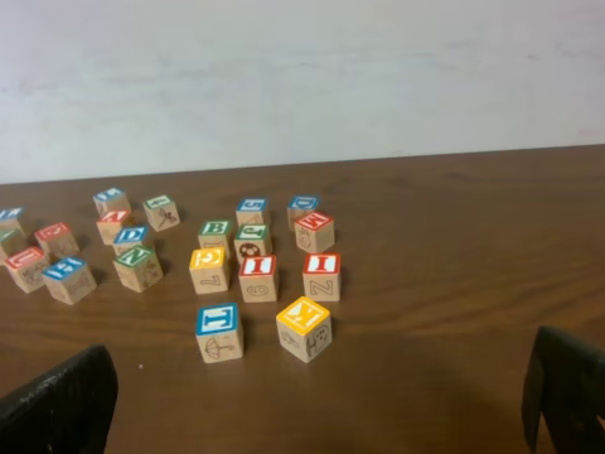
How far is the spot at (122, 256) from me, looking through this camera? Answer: roughly 39.1 cm
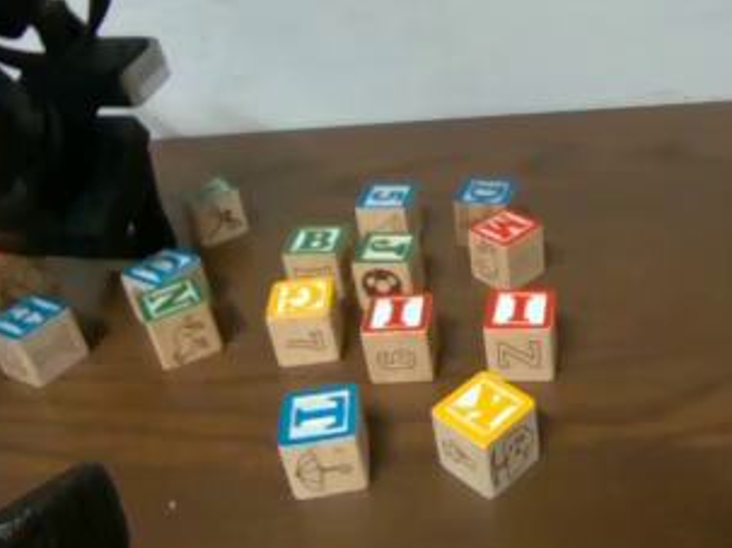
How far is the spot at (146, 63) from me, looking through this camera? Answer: roughly 44.7 cm
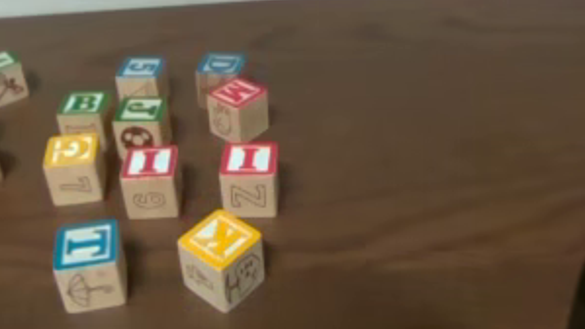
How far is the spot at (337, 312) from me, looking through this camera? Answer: roughly 31.3 cm
